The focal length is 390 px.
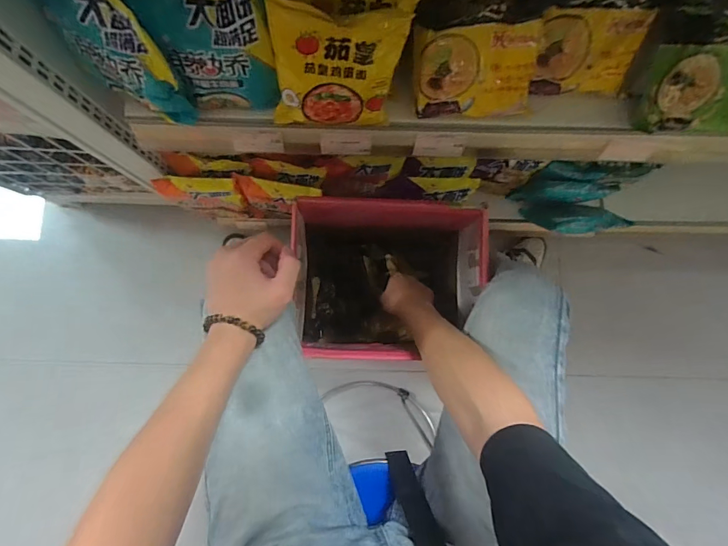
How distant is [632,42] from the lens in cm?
47.4

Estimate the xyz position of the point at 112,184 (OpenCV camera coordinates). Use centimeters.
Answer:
(-54.4, -19.3, 82.1)

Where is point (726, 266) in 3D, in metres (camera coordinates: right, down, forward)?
(1.173, -0.025, 1.320)

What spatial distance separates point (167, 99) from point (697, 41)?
0.617 metres

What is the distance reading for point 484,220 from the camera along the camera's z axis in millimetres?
618

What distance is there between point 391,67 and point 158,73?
0.828 feet

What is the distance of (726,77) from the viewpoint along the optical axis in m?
0.484

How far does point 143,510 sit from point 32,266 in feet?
3.809

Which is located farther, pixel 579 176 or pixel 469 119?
pixel 579 176

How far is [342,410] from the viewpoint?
93.9 centimetres

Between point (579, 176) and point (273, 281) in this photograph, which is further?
point (579, 176)

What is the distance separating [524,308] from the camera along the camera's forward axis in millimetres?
476

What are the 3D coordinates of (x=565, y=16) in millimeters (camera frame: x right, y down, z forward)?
(234, -298, 456)

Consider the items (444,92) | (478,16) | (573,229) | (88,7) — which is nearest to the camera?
(88,7)

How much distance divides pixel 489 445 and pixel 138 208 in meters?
1.070

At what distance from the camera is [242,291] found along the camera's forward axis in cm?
39.5

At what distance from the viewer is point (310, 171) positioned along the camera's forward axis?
0.724 m

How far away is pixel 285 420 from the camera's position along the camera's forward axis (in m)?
0.430

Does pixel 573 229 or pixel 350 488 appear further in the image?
pixel 573 229

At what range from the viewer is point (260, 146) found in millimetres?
536

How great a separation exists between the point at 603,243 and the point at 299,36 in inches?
43.40

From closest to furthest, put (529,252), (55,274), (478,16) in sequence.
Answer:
(478,16)
(529,252)
(55,274)

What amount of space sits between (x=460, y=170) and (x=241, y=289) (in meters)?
0.526
